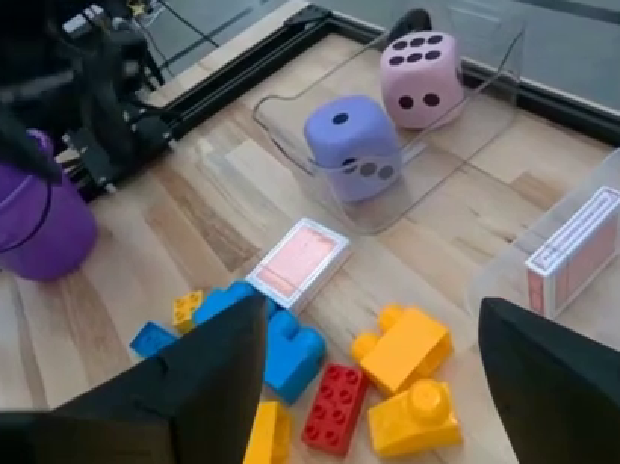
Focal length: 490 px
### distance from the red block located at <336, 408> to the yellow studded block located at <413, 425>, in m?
0.066

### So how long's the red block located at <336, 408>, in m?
0.063

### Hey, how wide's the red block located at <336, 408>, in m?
0.035

